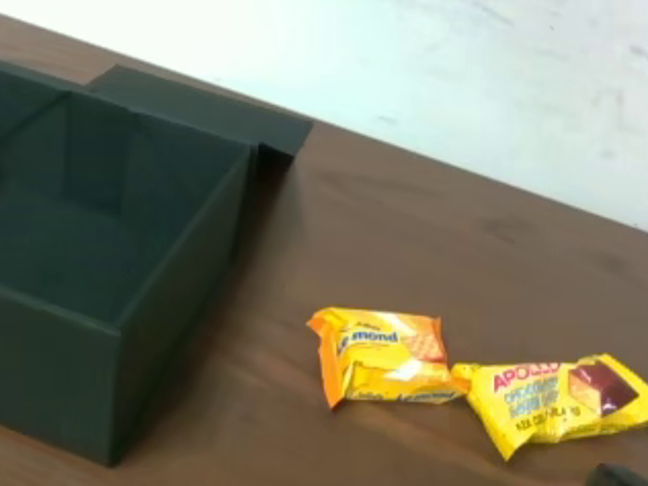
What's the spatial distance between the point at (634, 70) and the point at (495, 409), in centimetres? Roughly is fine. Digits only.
37
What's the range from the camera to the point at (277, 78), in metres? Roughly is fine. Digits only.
0.67
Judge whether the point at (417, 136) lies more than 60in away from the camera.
No.
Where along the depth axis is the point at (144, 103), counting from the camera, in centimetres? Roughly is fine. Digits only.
58
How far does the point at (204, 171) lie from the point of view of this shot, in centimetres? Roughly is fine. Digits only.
39
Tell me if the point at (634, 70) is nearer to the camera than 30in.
Yes.
